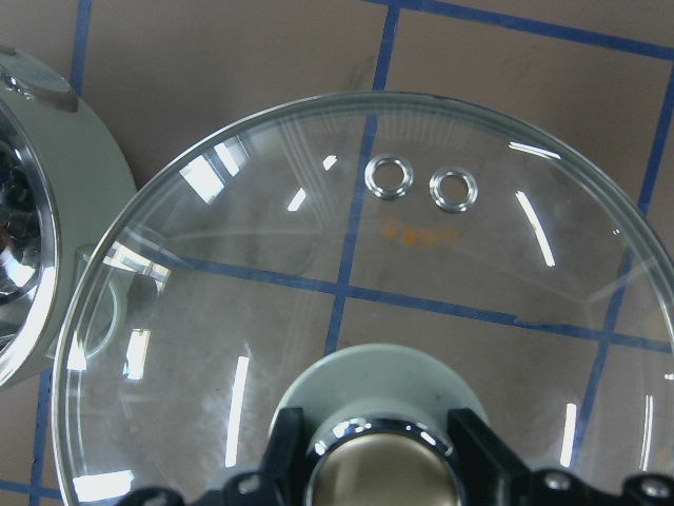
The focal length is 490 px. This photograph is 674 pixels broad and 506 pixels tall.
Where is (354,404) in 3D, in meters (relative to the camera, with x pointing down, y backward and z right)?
(0.045, -0.142, 0.003)

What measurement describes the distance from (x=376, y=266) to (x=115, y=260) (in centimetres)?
23.1

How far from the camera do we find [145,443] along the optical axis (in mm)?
206

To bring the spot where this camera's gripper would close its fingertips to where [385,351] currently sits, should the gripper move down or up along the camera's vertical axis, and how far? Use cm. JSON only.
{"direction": "up", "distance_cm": 2.8}

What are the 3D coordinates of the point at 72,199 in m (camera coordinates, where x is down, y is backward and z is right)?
(-0.030, -0.293, -0.164)

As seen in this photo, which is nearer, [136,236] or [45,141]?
[136,236]

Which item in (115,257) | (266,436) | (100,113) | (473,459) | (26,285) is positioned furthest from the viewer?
(100,113)

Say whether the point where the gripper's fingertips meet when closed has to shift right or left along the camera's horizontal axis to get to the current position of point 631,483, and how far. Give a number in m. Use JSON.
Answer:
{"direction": "right", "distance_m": 0.050}

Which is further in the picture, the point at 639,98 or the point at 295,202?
the point at 639,98

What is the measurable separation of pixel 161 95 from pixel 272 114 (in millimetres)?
250

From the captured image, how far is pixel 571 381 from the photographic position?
0.406m

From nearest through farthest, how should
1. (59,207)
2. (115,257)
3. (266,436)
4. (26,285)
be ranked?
(115,257), (266,436), (59,207), (26,285)

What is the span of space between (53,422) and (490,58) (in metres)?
0.375

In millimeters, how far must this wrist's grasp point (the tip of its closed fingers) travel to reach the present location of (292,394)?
32

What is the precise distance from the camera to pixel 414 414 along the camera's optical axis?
5.28 inches

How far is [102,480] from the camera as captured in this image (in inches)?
7.56

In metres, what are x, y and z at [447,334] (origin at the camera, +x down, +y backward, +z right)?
(0.074, -0.425, 0.090)

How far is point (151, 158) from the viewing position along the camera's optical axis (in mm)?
401

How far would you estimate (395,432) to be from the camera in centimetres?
12.4

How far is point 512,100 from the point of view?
0.392 metres

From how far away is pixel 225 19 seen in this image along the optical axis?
0.384 metres

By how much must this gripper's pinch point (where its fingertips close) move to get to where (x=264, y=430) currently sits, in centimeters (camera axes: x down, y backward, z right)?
(3.4, -9.4, -5.2)

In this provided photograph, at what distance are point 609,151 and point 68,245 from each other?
403 mm

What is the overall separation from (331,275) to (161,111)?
0.629 ft

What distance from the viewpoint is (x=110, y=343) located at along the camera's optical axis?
0.652ft

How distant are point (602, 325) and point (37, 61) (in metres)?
0.455

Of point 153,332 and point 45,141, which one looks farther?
point 45,141
